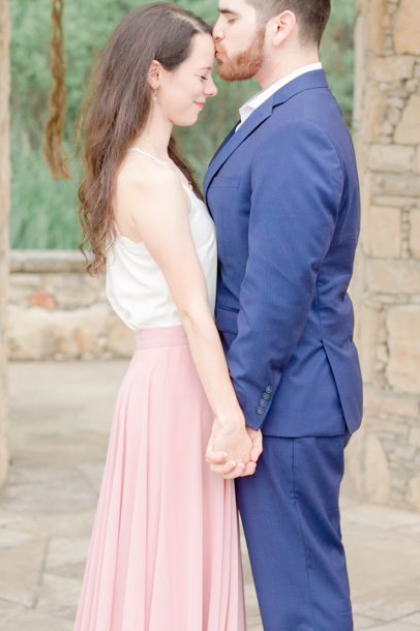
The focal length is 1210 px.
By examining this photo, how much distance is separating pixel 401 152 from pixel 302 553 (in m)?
2.69

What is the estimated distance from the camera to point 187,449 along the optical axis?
2599 mm

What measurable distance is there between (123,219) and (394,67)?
2689mm

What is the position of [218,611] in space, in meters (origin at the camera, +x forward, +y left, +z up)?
(2.60, -0.02, -0.63)

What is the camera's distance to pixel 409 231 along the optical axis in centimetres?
495

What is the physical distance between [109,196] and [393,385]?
8.94 ft

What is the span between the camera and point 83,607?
2705 mm

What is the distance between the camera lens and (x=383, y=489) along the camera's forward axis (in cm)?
512

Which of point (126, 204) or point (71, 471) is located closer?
point (126, 204)

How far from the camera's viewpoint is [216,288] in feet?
8.77

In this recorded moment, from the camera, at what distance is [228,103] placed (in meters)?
9.86

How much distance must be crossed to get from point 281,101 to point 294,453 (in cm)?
75

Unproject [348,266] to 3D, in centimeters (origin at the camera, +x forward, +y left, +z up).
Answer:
(262, -30, 11)

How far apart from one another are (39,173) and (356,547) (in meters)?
5.29

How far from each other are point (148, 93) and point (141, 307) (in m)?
0.46

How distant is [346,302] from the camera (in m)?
2.63

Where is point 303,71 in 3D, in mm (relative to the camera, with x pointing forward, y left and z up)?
(2587, -203, 527)

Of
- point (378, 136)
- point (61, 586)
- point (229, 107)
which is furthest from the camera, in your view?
point (229, 107)

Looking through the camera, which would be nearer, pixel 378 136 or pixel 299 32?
pixel 299 32

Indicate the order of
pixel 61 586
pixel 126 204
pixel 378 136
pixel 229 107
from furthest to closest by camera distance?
pixel 229 107, pixel 378 136, pixel 61 586, pixel 126 204

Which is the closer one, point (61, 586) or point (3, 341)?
point (61, 586)

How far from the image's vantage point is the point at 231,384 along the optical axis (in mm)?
2494

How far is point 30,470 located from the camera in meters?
5.64
